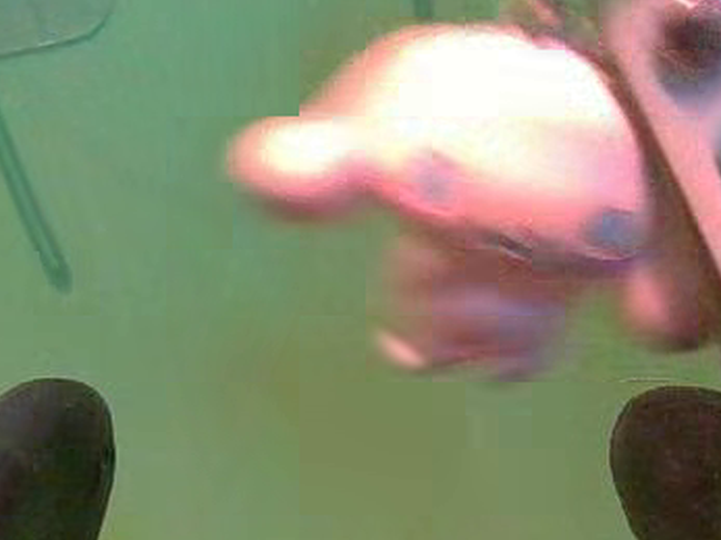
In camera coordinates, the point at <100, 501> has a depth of 9.2 cm.
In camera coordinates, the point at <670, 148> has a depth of 9.7 cm.
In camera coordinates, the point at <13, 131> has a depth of 16.1 cm.
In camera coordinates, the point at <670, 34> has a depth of 9.1 cm.
